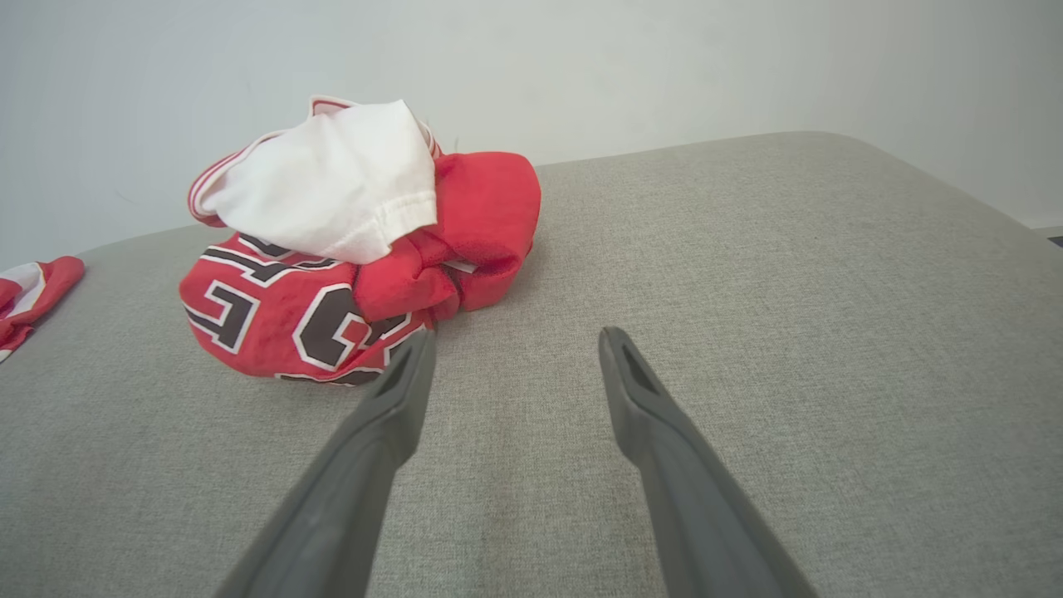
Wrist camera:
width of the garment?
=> Probably around 0.102 m.
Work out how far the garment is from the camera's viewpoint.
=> Its depth is about 0.202 m.
